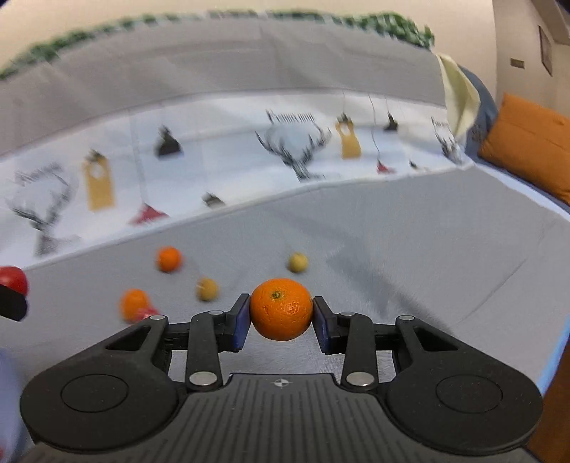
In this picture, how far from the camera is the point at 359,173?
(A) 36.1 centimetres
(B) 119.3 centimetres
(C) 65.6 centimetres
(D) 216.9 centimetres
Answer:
(C) 65.6 centimetres
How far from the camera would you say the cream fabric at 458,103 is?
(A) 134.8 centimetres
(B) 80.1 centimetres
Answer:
(B) 80.1 centimetres
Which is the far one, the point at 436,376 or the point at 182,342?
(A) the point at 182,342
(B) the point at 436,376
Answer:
(A) the point at 182,342
